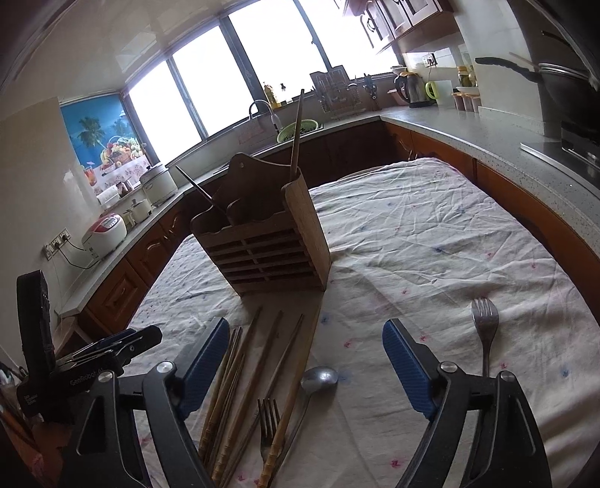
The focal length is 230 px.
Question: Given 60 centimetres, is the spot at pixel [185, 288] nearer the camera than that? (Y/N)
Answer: Y

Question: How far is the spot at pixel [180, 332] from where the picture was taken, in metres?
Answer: 0.321 metres from the camera.

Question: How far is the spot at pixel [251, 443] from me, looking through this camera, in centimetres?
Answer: Close to 16.0 centimetres.

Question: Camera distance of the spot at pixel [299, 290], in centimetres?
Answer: Roughly 30.6 centimetres.

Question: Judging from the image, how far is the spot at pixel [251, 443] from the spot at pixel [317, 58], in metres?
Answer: approx 2.265 metres

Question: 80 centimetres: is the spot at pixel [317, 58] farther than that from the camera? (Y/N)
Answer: Y

